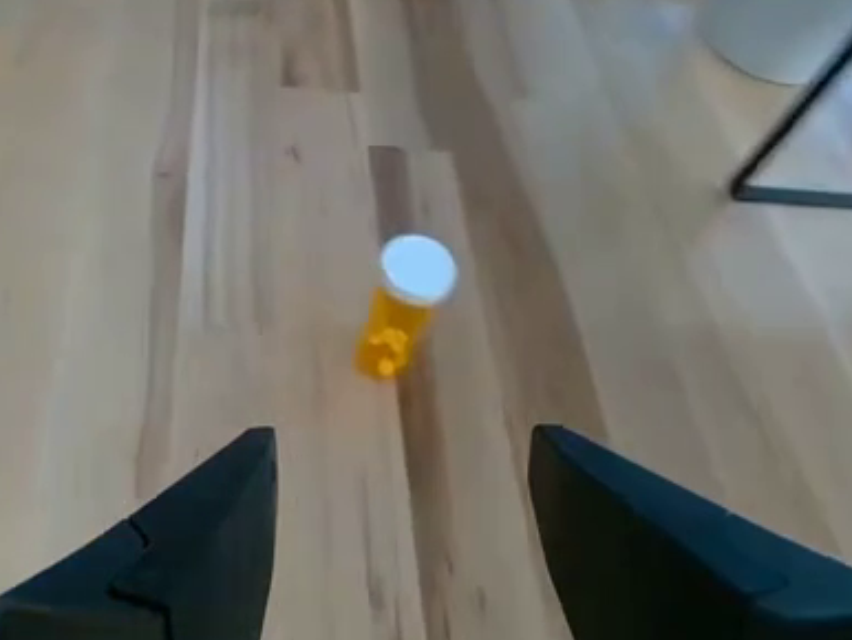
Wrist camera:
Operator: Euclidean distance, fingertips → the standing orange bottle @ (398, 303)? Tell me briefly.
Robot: Close to 0.140 m.
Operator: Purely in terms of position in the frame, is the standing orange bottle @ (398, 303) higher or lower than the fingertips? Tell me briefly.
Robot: In the frame, the standing orange bottle @ (398, 303) appears higher than the fingertips.
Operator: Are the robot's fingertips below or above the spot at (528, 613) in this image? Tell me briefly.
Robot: In the image, the robot's fingertips are above the spot at (528, 613).
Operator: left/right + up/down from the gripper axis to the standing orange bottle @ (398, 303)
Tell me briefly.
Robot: It's 0.006 m to the right and 0.021 m down.
